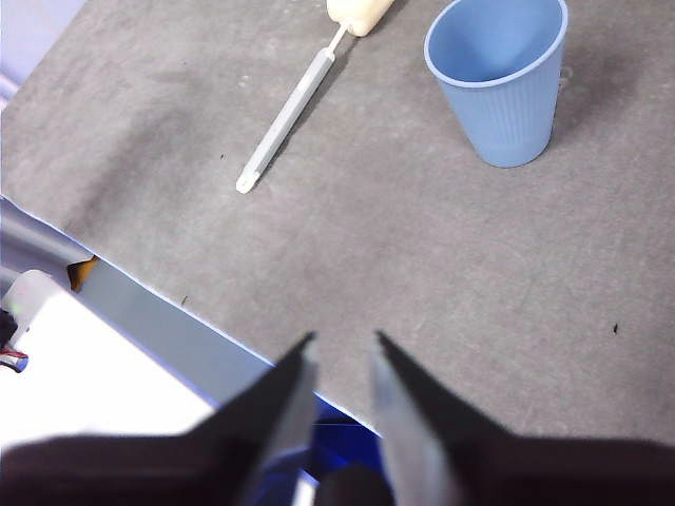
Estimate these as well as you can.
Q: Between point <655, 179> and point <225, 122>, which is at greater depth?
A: The farther one is point <225, 122>.
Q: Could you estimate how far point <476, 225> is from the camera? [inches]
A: 13.9 inches, roughly.
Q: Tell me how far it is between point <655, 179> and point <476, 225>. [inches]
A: Roughly 4.6 inches in a straight line.
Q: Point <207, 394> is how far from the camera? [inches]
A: 16.2 inches or so.
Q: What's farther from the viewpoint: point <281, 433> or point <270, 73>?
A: Point <270, 73>, I'd say.
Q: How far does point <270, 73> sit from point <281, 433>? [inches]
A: It comes to 19.6 inches.
